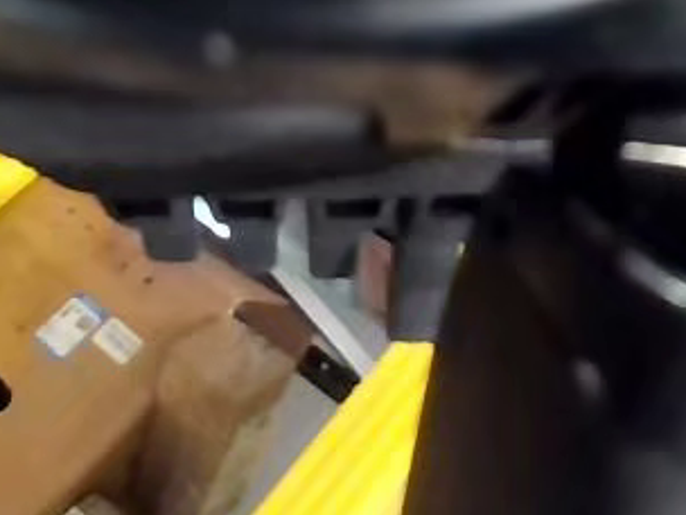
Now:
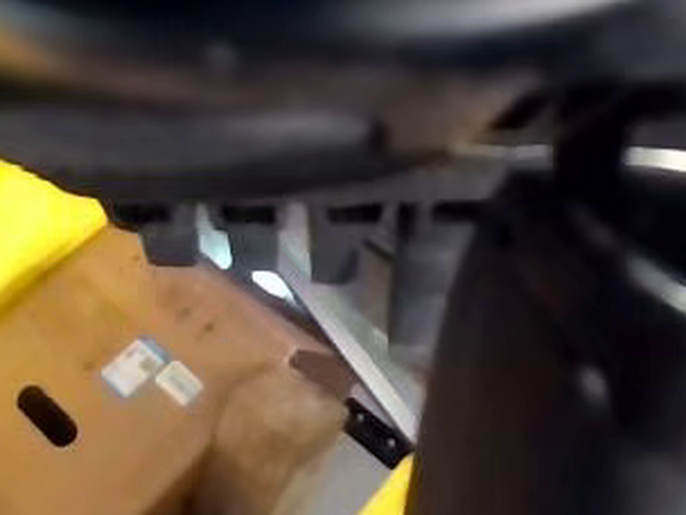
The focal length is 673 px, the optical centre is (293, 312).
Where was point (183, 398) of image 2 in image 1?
[122, 357]
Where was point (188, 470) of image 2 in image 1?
[130, 431]
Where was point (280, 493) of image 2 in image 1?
[227, 449]
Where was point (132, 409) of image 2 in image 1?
[68, 371]
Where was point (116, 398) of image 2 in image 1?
[51, 360]
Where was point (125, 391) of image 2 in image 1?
[60, 352]
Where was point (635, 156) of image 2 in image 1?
moved
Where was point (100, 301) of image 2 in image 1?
[33, 257]
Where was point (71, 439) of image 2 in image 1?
[5, 404]
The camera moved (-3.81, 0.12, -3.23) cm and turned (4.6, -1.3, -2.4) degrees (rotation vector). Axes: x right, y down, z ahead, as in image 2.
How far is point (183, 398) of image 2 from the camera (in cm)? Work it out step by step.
Same point in image 1: (122, 357)
Lens distortion: small
Without the rotation = (122, 357) rotated by (-4.6, 1.3, 2.4) degrees = (134, 404)
Shift in x = 134 - 183 = -49 px
Pixels from centre = 134 - 293 = -159 px
Depth = (focal length * move right - pixels from centre * move ahead) / shift = (673 * (-3.81) - (-159) * (-3.23)) / (-49) = (-2564.13 - 513.57) / (-49) = -3077.7 / (-49) = 62.8 cm
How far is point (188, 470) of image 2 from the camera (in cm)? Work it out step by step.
Same point in image 1: (130, 431)
Lens distortion: small
Without the rotation = (130, 431) rotated by (-4.6, 1.3, 2.4) degrees = (137, 480)
Shift in x = 137 - 188 = -51 px
Pixels from centre = 137 - 293 = -156 px
Depth = (focal length * move right - pixels from centre * move ahead) / shift = (673 * (-3.81) - (-156) * (-3.23)) / (-51) = (-2564.13 - 503.88) / (-51) = -3068.01 / (-51) = 60.2 cm
